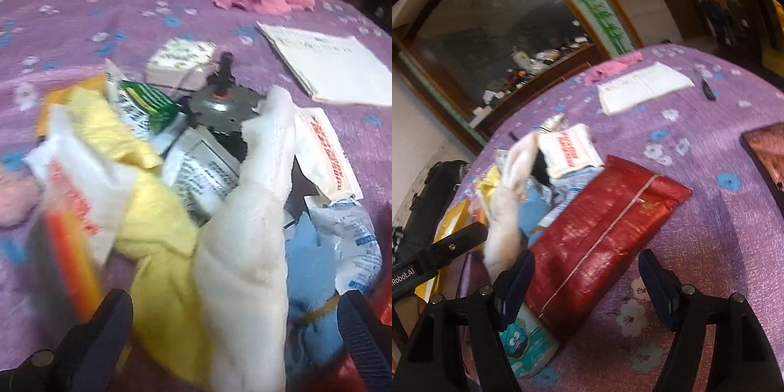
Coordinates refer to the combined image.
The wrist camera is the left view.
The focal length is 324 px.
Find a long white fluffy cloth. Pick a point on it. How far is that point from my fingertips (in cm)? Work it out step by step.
Where the fingertips would meet: at (233, 289), depth ≈ 13.1 cm
Long white fluffy cloth: at (245, 263), depth ≈ 13.2 cm
Forward = object depth - fingertip depth = 13.2 - 13.1 = 0.1 cm
Right of the fingertips ≈ 0.5 cm
Down from the fingertips ≈ -1.1 cm
Total distance = √(forward² + right² + down²) = √(0.1² + 0.5² + (-1.1)²) = 1.2 cm
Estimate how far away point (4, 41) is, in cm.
32.2
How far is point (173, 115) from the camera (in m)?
0.220
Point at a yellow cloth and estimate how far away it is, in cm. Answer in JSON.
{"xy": [156, 232], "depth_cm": 15.5}
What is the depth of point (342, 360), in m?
0.139
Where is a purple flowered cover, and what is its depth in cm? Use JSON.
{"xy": [30, 53], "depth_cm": 30.8}
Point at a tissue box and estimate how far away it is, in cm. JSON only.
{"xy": [179, 58], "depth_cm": 27.9}
